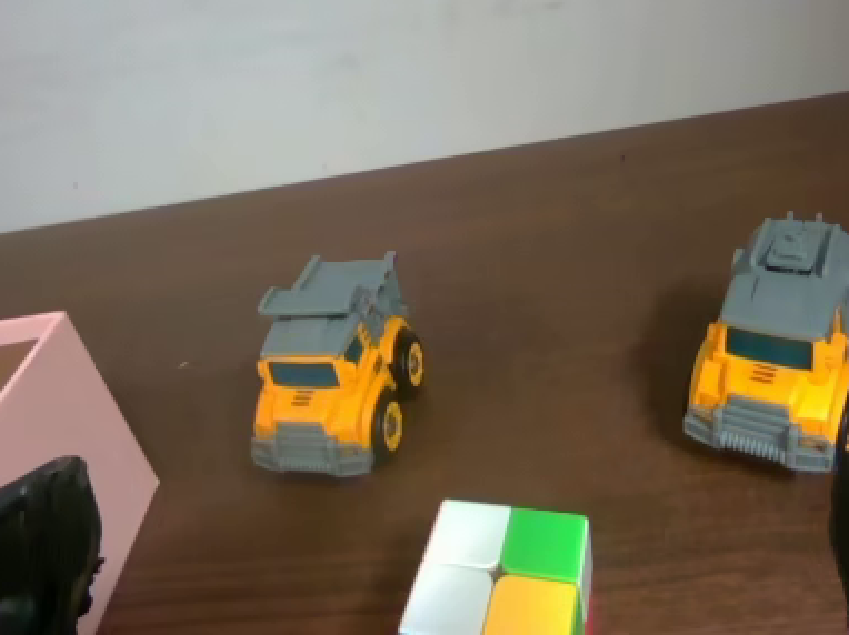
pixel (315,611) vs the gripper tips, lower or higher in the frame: lower
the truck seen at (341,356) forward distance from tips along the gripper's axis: 7 inches
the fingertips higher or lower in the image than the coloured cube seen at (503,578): higher
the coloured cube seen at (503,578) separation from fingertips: 6 inches
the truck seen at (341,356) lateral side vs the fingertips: left
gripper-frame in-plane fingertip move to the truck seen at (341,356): left 2 inches, down 4 inches
